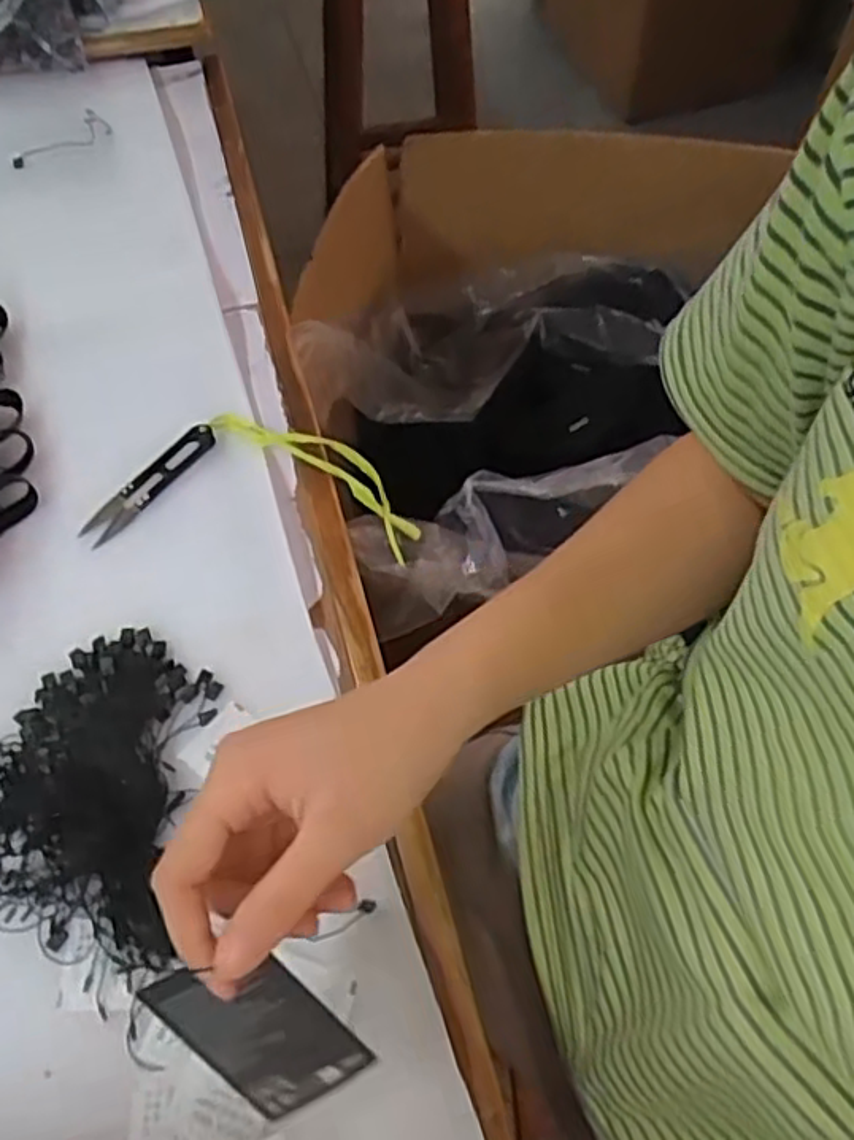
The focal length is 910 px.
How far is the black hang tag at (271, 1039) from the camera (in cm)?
34.0
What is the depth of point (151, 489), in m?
0.560
